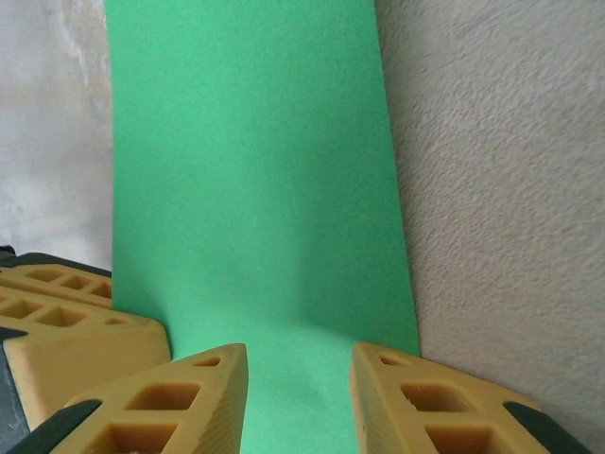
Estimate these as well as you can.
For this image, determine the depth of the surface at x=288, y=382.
About 11.0 centimeters.

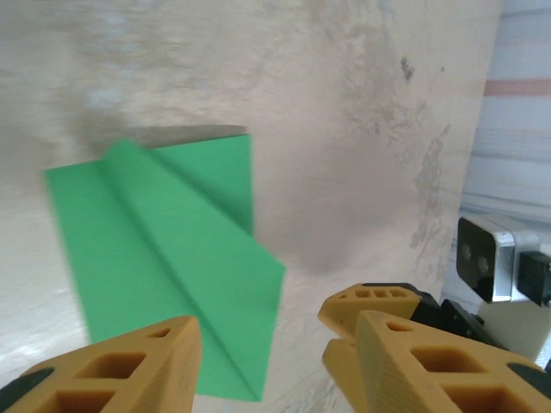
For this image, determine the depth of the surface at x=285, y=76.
About 20.1 centimeters.

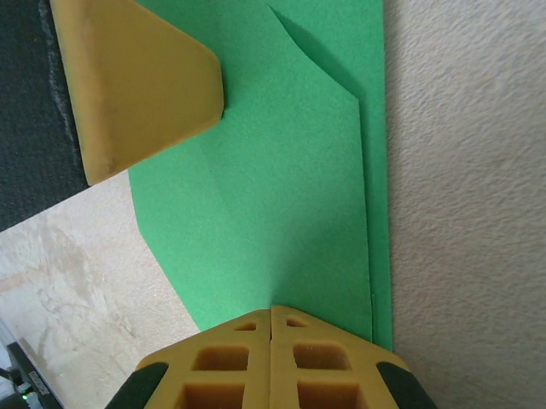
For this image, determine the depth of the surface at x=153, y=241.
About 12.9 centimeters.

